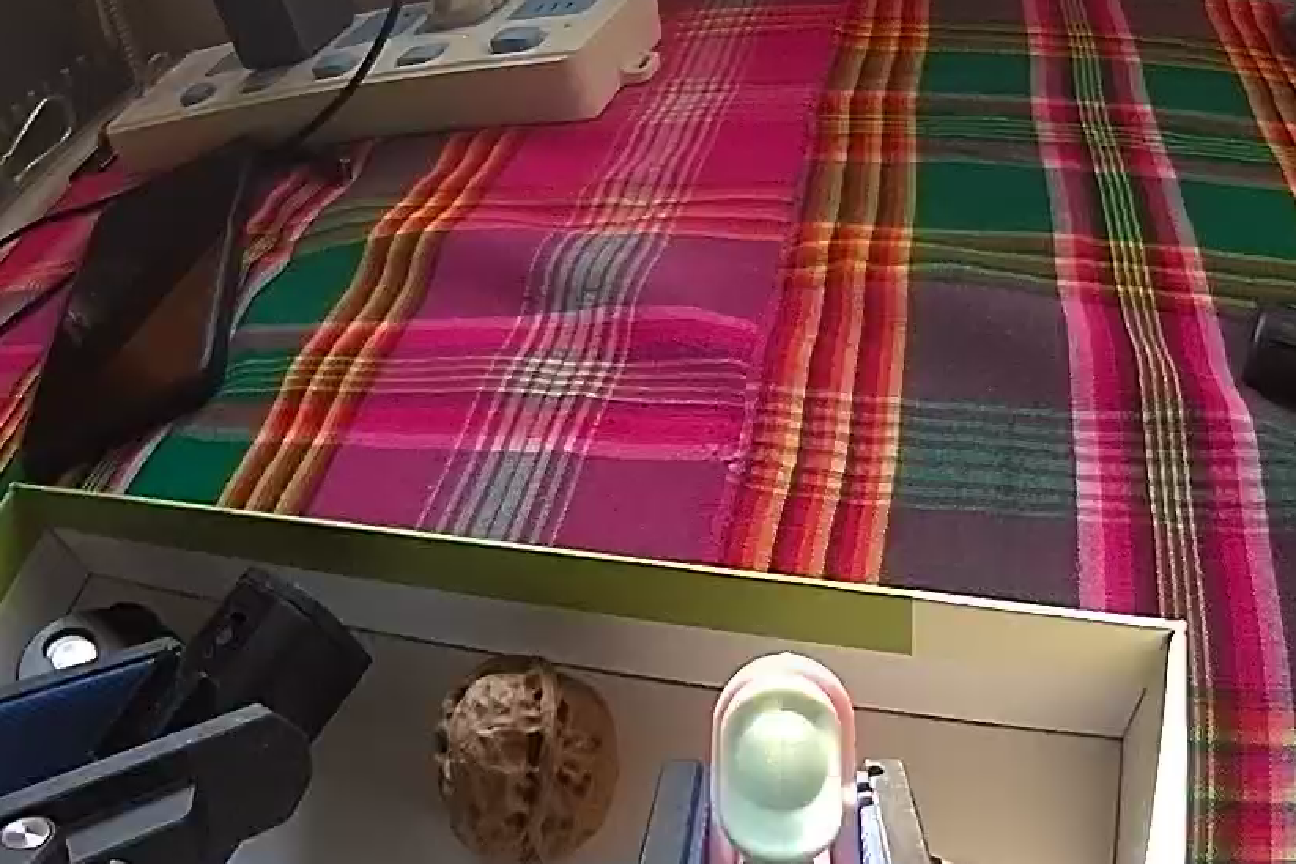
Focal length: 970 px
If the camera focused exactly on the power strip, would the walnut be blurred because it lies behind the focus or in front of the focus? in front of the focus
Suppose the image were accidentally flipped horizontally. Would the pink clip then show up to the right or left of the power strip? left
Suppose the wrist-camera picture is spun 180 degrees. Of the walnut or the power strip, which ends up closer to the image's top? the walnut
To have a horizontal scan of the image reach the walnut before the pink clip, should it begin at the right or left edge? left
Suppose a leash fixed at the camera lets a toy go as far as the walnut at most. Could the toy get to the power strip? no
